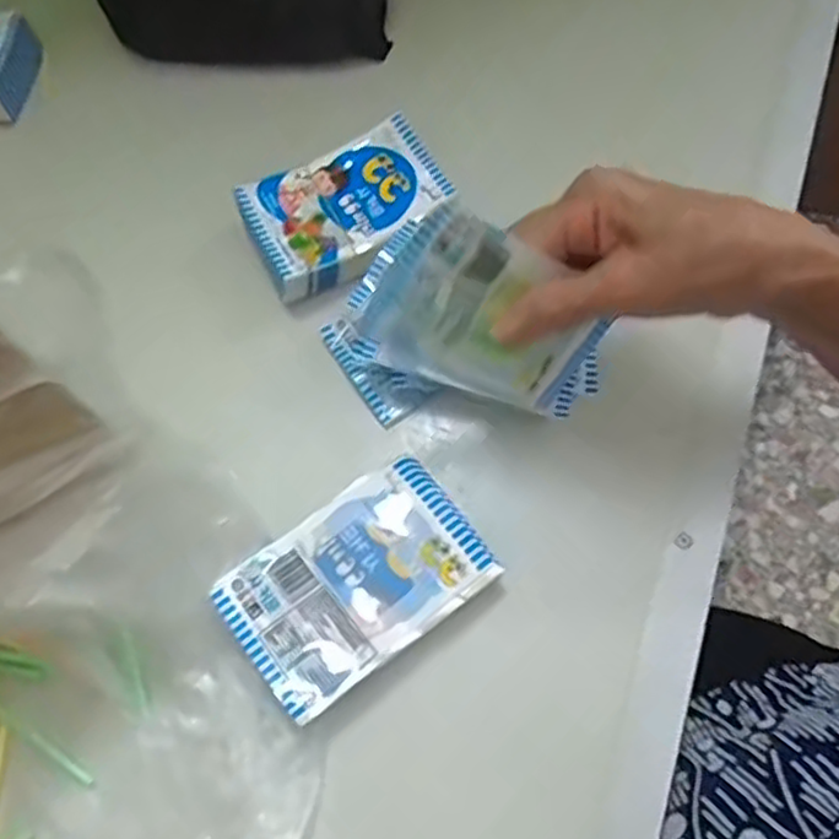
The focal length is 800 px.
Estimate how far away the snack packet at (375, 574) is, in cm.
35.7
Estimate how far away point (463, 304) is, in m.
0.334
